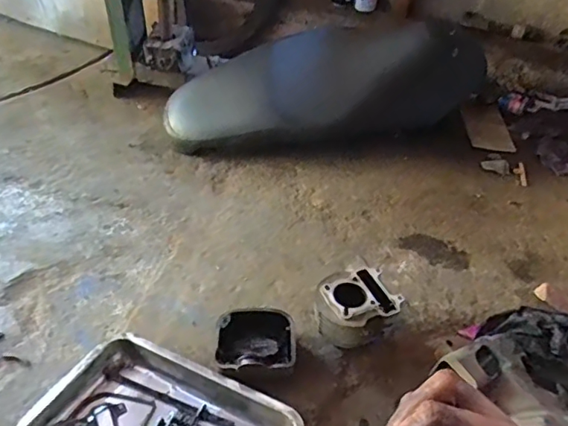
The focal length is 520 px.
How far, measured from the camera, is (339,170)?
118.9cm

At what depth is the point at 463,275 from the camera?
959mm

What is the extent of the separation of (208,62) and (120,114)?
0.270 metres

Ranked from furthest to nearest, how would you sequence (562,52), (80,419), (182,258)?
(562,52)
(182,258)
(80,419)

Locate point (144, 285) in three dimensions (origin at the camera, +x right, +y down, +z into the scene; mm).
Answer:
(-260, 135, 975)

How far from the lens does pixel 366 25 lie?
4.916ft

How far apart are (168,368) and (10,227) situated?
0.509 m

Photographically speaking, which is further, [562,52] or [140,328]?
[562,52]

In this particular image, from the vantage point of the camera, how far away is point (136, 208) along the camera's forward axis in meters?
1.121

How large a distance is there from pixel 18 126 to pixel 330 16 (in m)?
0.898

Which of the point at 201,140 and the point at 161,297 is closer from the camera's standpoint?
the point at 161,297

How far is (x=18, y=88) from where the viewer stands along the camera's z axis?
144.8 cm

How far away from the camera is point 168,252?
103.1cm

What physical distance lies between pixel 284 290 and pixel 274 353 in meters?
0.162

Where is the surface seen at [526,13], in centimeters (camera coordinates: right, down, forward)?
(63.2, -52.1, 136.1)

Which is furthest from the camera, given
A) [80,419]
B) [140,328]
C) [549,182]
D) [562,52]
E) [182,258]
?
[562,52]

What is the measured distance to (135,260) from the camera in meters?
1.020

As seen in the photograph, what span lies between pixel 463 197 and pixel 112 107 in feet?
3.008

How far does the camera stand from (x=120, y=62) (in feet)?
4.574

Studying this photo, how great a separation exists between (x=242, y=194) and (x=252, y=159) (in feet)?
0.440

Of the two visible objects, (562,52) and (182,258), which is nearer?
(182,258)

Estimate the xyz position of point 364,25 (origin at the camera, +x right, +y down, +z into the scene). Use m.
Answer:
(0.231, -0.537, 1.499)

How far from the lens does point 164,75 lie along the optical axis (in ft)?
4.463
